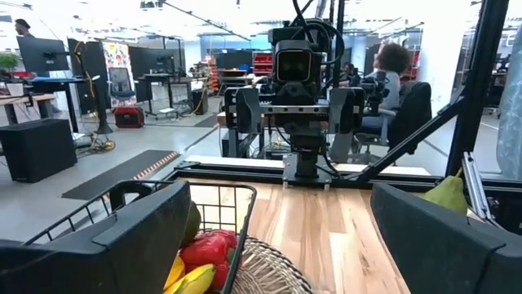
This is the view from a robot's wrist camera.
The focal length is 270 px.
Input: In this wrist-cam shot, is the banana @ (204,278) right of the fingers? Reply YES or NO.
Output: NO.
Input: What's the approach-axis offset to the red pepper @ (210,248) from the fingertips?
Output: Around 19 centimeters forward.
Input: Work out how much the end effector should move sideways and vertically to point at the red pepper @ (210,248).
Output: Correction is 8 centimeters left and 19 centimeters down.
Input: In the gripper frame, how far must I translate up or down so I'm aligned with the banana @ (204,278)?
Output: Estimate: 20 centimeters down.
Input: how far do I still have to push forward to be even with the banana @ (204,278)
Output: Approximately 15 centimeters.
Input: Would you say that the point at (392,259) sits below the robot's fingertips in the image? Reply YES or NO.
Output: YES.
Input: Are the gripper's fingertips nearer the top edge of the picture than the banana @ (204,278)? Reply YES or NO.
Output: YES.
